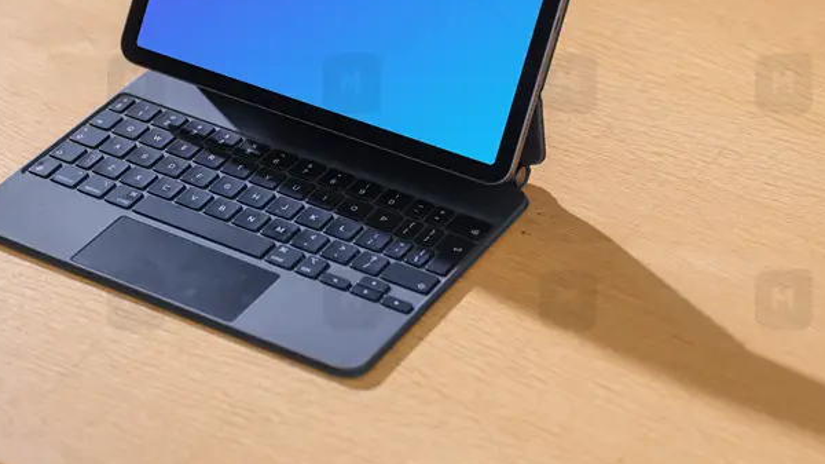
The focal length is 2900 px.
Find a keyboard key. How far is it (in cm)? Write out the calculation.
Pixel: (202, 226)
Edges: (138, 201), (271, 251)
Span in the image = sqrt((271 - 138)^2 + (251 - 201)^2) = 142 px
True span: about 7.6 cm
Distance from the camera = focal length * true span / span in the image = 2900 * 7.6 / 142 = 155.2 cm
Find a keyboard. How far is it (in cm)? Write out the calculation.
Pixel: (266, 204)
Edges: (58, 145), (457, 263)
Span in the image = sqrt((457 - 58)^2 + (263 - 145)^2) = 416 px
True span: about 22.3 cm
Distance from the camera = focal length * true span / span in the image = 2900 * 22.3 / 416 = 155.5 cm
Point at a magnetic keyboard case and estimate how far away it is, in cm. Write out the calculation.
Pixel: (249, 240)
Edges: (0, 185), (480, 252)
Span in the image = sqrt((480 - 0)^2 + (252 - 185)^2) = 485 px
True span: about 25.8 cm
Distance from the camera = focal length * true span / span in the image = 2900 * 25.8 / 485 = 154.3 cm
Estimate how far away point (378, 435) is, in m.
1.419
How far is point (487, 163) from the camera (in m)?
1.546
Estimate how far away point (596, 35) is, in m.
1.693
